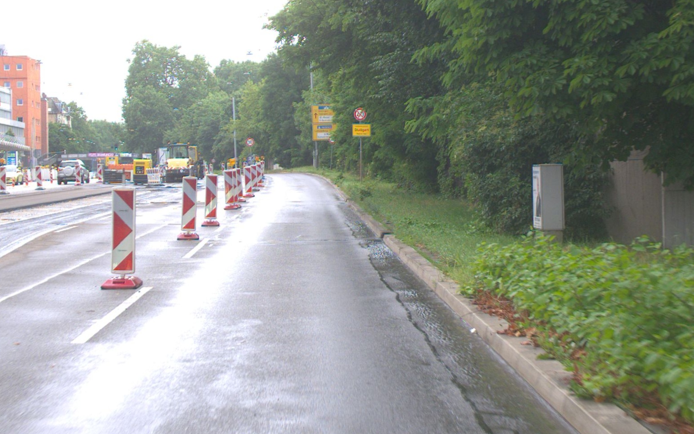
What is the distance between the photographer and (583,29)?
2102cm

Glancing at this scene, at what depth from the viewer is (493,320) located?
13.9 meters

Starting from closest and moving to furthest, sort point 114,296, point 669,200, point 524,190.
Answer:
point 114,296, point 669,200, point 524,190

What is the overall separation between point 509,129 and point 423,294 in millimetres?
9932

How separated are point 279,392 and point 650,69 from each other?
11698mm

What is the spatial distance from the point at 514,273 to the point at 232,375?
15.2ft

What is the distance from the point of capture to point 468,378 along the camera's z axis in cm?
1115

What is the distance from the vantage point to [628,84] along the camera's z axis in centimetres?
2050

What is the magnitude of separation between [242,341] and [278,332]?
523mm

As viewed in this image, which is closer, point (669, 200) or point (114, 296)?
point (114, 296)

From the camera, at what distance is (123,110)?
761 inches

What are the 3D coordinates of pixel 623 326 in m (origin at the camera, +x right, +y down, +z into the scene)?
(1.72, 0.68, 9.63)

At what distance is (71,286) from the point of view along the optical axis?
1891 cm

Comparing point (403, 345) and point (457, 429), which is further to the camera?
point (403, 345)

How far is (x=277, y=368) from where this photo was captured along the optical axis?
11.6 meters

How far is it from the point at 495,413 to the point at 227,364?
111 inches

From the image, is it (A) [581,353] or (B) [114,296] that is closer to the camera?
(A) [581,353]

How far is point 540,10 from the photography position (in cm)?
2230

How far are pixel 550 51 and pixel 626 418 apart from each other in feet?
46.8

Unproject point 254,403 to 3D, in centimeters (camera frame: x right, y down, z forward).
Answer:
(-59, 119, 989)

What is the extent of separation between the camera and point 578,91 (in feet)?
71.6

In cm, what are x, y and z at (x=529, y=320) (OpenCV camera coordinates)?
(150, 85, 1273)

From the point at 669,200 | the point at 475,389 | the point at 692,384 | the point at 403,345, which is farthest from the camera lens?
the point at 669,200
